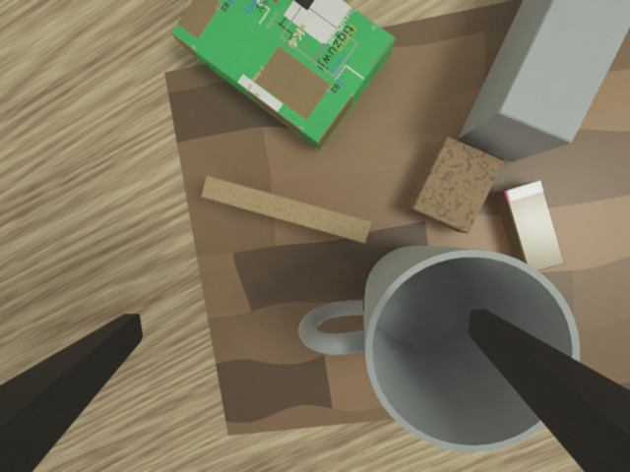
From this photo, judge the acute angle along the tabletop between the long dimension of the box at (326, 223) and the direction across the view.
~16°.
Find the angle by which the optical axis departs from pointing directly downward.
~6°.
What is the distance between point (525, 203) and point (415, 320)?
~109 mm.
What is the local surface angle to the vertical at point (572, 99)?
~90°.
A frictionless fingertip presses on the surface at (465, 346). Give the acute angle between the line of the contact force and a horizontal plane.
~5°.
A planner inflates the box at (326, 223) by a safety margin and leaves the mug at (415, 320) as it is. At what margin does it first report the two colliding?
~16 mm.
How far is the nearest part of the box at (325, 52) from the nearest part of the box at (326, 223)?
~41 mm.
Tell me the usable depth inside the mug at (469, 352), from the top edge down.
~95 mm.
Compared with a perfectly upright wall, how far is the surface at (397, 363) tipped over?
~5°.
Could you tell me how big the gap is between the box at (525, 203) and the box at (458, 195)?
~10 mm.
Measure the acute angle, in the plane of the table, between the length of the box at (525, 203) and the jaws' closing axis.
~73°.
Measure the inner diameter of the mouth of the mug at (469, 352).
~83 mm.
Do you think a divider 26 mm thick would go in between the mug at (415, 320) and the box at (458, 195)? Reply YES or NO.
NO.
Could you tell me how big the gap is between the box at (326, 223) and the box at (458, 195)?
~30 mm.
